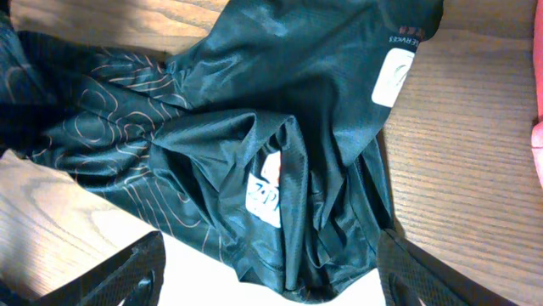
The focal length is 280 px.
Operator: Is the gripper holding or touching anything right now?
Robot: Nothing clearly visible in its grip
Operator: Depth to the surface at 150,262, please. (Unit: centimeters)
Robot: Estimated at 8.5 centimetres.
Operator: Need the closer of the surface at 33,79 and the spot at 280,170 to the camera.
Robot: Closer: the spot at 280,170
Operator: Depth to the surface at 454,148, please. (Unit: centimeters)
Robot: Depth: 19.9 centimetres.
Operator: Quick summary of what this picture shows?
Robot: A crumpled dark teal cloth item with white printed patches lies on a wooden surface, with dark gripper parts at the bottom edge and something pinkish-red at the right edge.
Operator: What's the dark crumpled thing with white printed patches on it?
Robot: It's a piece of dark teal fabric, possibly a garment or a cloth bag.
